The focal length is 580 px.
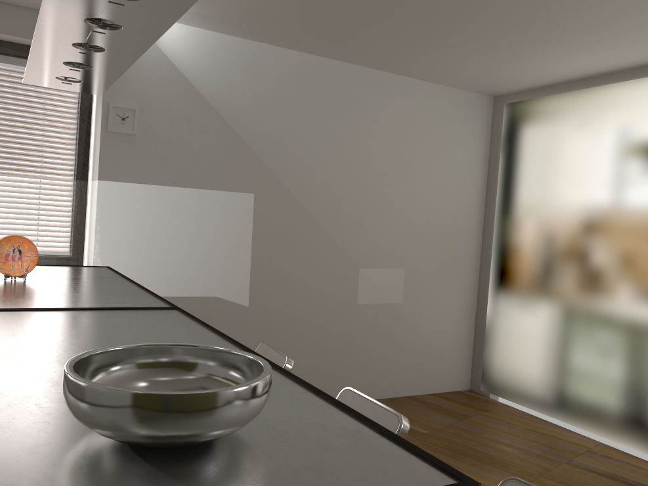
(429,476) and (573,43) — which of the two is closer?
(429,476)

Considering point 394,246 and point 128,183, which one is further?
point 394,246

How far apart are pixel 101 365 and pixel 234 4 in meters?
3.06

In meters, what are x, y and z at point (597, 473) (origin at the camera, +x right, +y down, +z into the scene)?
(1.75, 1.48, 3.73)

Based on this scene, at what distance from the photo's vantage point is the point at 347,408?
107 centimetres

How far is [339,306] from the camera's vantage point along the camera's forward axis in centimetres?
474

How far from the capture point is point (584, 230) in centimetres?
450

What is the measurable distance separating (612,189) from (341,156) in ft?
6.71

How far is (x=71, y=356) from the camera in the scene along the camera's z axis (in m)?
1.31

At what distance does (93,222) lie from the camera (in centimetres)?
384

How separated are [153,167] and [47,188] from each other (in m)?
0.72

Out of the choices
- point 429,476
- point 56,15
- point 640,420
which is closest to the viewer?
point 429,476

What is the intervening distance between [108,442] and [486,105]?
202 inches

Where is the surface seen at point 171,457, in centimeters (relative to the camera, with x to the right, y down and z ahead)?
(-21, 30, 81)

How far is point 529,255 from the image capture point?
195 inches

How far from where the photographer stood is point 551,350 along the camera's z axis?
4713 millimetres

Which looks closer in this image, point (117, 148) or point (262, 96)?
point (117, 148)

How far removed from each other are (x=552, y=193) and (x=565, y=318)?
3.33 ft

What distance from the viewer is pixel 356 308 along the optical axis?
15.8 ft

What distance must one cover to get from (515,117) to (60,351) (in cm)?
466

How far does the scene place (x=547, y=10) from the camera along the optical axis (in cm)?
329

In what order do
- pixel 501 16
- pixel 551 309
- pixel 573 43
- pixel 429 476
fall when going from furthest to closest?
pixel 551 309 > pixel 573 43 > pixel 501 16 > pixel 429 476

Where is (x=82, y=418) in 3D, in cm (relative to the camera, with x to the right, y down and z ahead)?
(-33, 24, 78)
